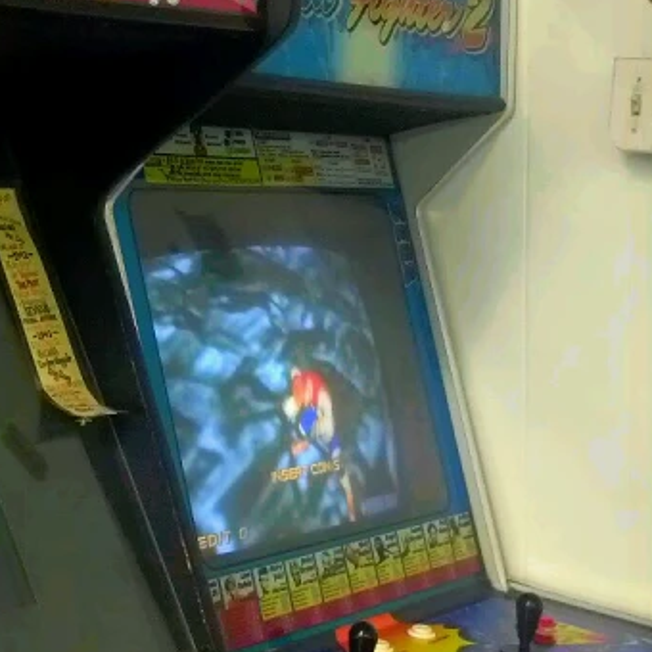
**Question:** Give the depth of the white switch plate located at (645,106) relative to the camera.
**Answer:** About 2.37 m

